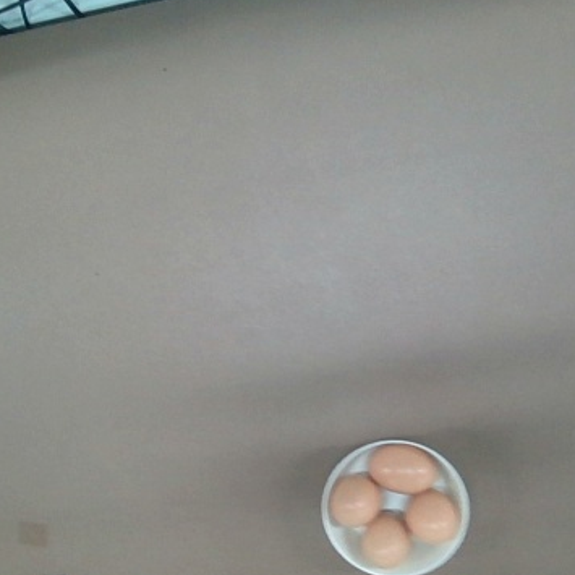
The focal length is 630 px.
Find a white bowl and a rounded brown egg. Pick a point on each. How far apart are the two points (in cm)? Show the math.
White bowl: at (423, 559), depth: about 53.0 cm
Rounded brown egg: at (431, 515), depth: about 51.8 cm
Offset in the image plane: about 4.0 cm
Depth offset = 53.0 - 51.8 = 1.2 cm
Straight-line distance = sqrt(offset in the image plane^2 + depth offset^2) = sqrt(4.0^2 + 1.2^2) = 4.2 cm
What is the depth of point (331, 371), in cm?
56.2
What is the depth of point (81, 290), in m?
0.578
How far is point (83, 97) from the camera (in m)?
0.558
